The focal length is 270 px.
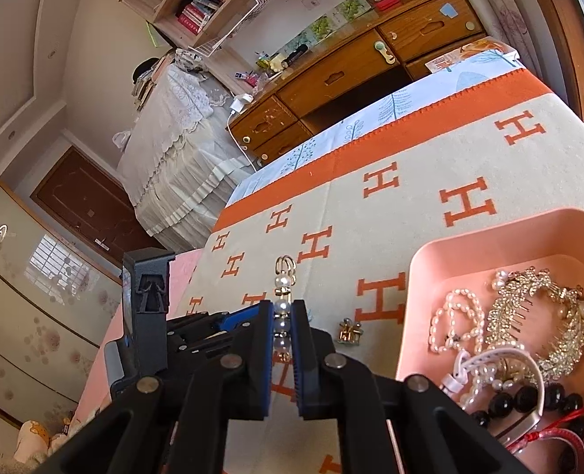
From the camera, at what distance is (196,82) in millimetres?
1200

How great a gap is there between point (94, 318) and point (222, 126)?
2.387 meters

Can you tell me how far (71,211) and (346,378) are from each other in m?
3.598

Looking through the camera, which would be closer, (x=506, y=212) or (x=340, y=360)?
(x=340, y=360)

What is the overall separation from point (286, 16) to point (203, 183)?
1067 mm

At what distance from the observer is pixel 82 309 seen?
83.27 inches

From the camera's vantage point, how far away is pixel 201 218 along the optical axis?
1.727m

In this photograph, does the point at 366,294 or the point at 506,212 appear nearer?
the point at 506,212

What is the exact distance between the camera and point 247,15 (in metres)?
0.924

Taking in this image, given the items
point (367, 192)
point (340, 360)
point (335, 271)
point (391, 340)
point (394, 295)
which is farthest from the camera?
point (367, 192)

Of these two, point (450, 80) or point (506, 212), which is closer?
point (506, 212)

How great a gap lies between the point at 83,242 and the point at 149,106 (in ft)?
7.037

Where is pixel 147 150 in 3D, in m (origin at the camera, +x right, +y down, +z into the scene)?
(-1.002, -0.610, 1.626)

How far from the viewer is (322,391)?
7.0cm

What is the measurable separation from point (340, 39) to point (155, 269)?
0.971 metres

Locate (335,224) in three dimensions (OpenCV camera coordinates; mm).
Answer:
(49, -14, 307)

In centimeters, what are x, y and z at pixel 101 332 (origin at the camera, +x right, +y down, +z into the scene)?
(-199.1, 100.8, 219.2)

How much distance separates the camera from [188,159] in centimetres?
136.3

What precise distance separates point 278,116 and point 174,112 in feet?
2.162

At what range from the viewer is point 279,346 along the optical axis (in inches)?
4.60

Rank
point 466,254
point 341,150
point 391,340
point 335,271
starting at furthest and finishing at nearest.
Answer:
point 341,150 > point 335,271 > point 391,340 > point 466,254

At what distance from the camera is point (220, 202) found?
1581 mm

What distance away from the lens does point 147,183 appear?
5.980 ft
